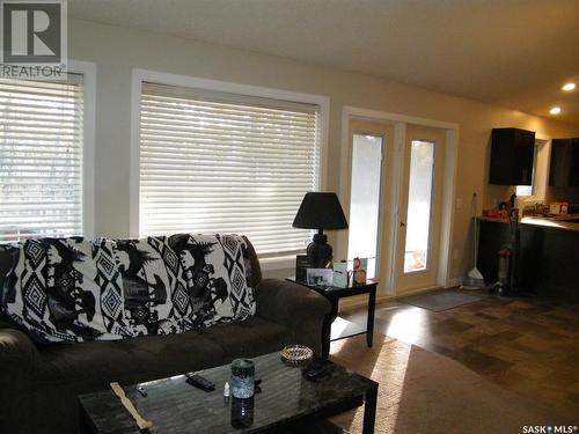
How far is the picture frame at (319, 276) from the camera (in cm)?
340.2
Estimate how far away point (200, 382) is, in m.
1.880
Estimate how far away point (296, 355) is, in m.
2.174
